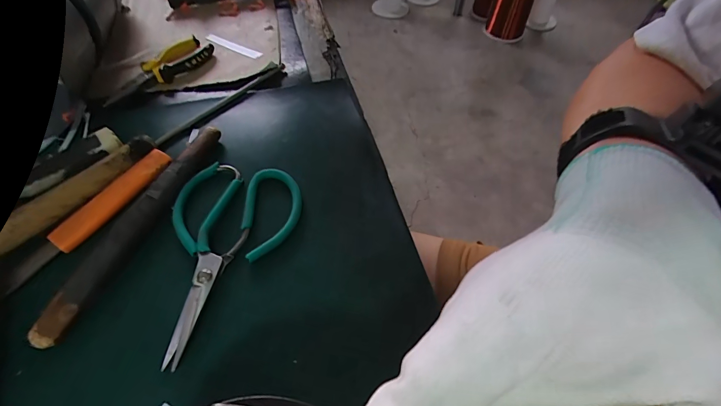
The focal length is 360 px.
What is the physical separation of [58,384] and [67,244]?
115 millimetres

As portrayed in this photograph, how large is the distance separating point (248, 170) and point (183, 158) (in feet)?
0.21

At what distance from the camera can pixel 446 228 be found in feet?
4.49

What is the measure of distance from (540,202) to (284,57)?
48.80 inches

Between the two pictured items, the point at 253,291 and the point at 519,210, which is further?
the point at 519,210

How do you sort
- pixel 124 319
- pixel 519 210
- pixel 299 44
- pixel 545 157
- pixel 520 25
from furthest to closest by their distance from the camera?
pixel 520 25 → pixel 545 157 → pixel 519 210 → pixel 299 44 → pixel 124 319

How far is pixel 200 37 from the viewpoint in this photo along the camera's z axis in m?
0.55

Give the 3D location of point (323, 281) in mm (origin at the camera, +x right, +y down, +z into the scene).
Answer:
(-30, 65, 294)

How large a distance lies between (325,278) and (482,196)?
126.3 centimetres

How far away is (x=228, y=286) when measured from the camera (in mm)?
287

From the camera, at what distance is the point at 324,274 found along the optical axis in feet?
0.98

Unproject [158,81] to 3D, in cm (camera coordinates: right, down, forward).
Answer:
(-25.8, -15.4, 45.6)

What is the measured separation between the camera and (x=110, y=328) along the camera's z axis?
0.26m

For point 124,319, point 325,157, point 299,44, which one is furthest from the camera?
point 299,44

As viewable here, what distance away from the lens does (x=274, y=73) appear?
45.7 cm

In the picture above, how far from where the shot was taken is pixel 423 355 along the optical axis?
102mm

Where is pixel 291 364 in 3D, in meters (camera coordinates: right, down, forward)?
(-0.049, 0.115, 0.256)

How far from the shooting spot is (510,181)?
1502mm

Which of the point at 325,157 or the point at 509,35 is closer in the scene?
the point at 325,157

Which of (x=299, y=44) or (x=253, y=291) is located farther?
(x=299, y=44)

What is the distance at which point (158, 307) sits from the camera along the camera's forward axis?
270mm

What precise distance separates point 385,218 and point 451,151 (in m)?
1.39

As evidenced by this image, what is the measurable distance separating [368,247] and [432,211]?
1098 millimetres
